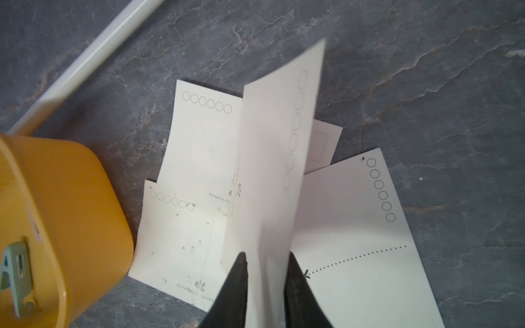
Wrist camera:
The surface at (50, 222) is 6.4cm above the floor.
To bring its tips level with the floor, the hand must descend 6.2cm.
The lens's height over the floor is 15.2cm.
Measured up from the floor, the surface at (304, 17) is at 0.0cm.
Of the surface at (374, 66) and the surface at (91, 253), the surface at (374, 66) is lower.
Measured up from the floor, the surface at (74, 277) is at 6.1cm.
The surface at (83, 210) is 4.2cm above the floor.
